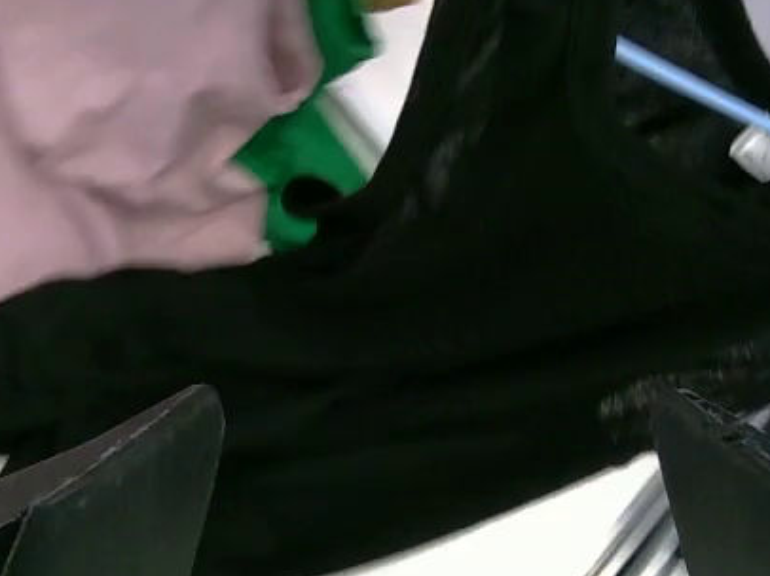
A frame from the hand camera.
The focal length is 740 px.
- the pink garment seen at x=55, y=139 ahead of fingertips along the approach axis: 309 millimetres
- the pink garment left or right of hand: Left
